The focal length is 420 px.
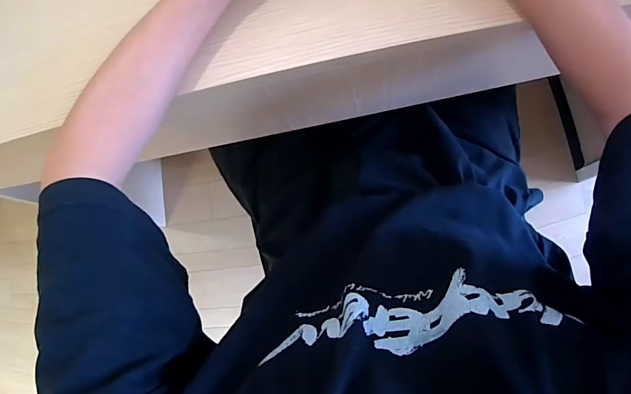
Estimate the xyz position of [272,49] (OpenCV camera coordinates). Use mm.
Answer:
(-32, -112, 307)

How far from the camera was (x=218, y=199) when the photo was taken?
3.644 feet

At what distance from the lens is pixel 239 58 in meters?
0.310

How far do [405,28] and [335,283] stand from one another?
207 millimetres

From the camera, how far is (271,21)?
31.1cm

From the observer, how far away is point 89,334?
226 millimetres

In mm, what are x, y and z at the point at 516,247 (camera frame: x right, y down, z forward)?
(199, 56, 385)

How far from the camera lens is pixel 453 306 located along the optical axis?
0.896 feet

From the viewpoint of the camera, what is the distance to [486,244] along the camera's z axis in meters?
0.375

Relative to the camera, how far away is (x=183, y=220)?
3.583 ft

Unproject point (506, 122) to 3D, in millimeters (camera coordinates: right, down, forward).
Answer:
(268, -94, 541)

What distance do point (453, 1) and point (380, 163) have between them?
0.663 ft

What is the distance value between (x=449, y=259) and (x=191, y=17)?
28.6cm

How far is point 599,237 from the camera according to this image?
0.910 ft

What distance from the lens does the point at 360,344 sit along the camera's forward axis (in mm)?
262

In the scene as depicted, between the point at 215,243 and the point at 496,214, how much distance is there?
33.16 inches
